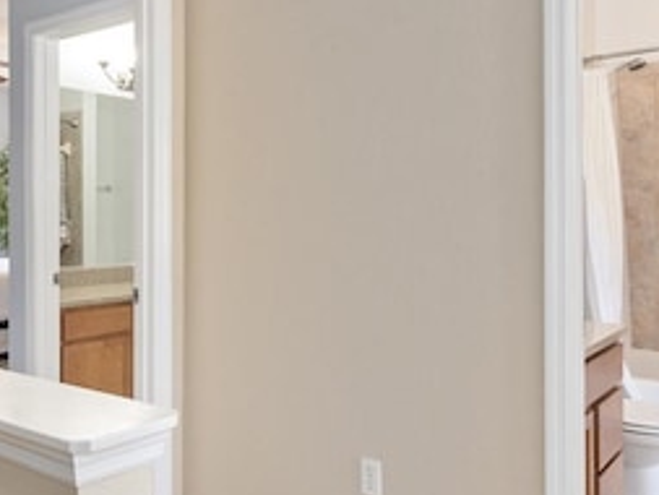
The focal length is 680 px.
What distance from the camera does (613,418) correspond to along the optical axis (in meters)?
2.39

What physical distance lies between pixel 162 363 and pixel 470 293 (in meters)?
1.20

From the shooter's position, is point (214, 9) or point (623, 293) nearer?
point (214, 9)

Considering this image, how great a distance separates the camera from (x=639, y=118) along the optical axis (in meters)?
4.01

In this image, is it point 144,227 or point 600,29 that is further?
point 600,29

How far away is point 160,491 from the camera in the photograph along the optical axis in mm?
2506

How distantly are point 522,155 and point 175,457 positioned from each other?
170 centimetres

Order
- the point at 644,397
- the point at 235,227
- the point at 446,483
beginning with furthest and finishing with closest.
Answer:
the point at 644,397 > the point at 235,227 > the point at 446,483

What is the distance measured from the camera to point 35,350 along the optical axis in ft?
10.5

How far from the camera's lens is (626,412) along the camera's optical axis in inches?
111

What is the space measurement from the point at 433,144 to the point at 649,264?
266 cm

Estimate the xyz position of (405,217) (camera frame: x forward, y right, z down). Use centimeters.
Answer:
(197, 23, -9)

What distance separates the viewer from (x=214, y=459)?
8.19ft

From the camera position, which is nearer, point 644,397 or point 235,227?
point 235,227

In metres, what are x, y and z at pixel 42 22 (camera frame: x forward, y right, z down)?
(3.11, -1.26, -1.01)

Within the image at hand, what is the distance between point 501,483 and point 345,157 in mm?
1035

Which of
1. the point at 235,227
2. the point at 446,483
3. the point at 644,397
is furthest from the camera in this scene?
the point at 644,397

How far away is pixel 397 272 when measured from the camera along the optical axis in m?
1.99

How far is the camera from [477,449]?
6.04 feet

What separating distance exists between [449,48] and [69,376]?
7.99 ft

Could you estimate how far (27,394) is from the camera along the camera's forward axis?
1131 mm

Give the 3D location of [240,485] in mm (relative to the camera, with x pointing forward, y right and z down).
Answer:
(2417, -297, 829)

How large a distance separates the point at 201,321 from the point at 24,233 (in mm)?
1204
